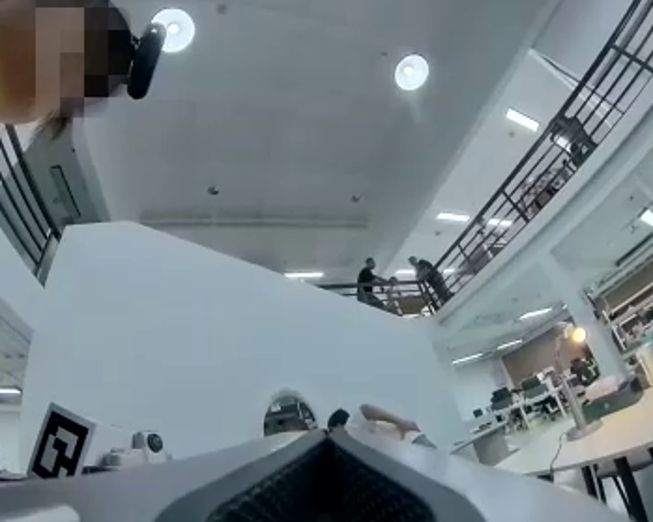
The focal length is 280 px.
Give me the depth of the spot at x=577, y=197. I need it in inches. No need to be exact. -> 107
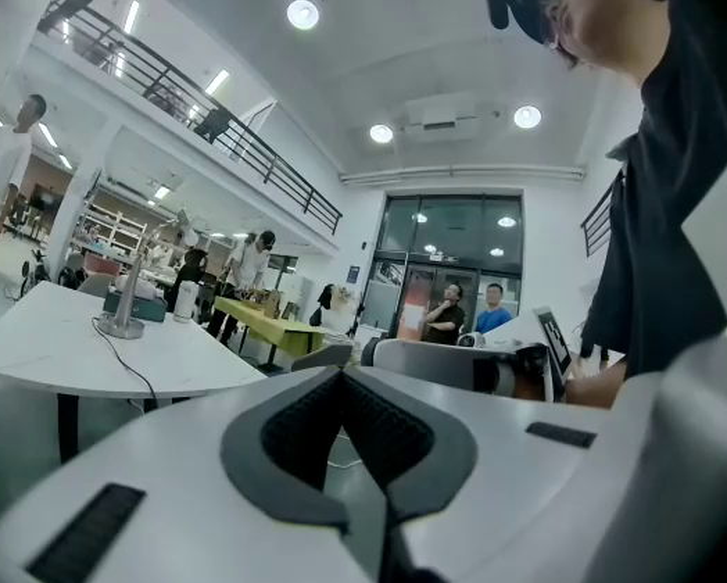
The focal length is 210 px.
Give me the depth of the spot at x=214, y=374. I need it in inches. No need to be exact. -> 19
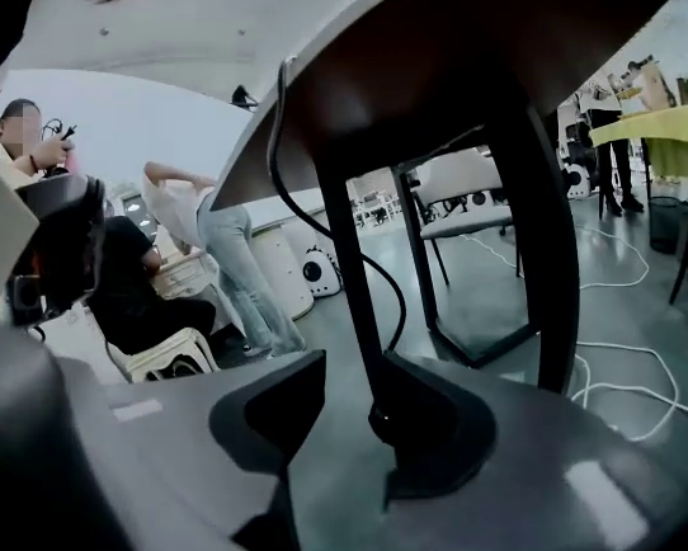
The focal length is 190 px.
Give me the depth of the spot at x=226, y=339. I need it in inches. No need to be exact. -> 59
